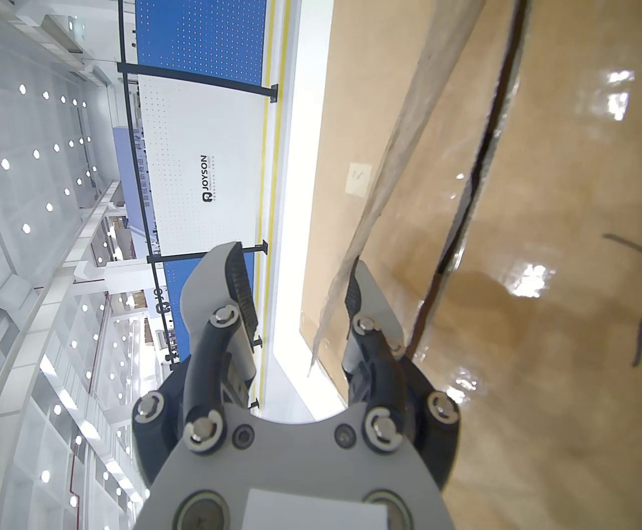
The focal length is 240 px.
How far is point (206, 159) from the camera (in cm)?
208.6
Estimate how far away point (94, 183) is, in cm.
1069.5
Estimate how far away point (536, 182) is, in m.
0.189
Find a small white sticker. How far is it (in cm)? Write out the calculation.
Pixel: (357, 181)
Edges: (355, 194), (361, 163)
Apparent size = √((361 − 355)² + (194 − 163)²) = 32 px
Actual size ≈ 4.6 cm
Depth = focal length × actual size ÷ apparent size = 240 × 4.6 ÷ 32 = 34.5 cm
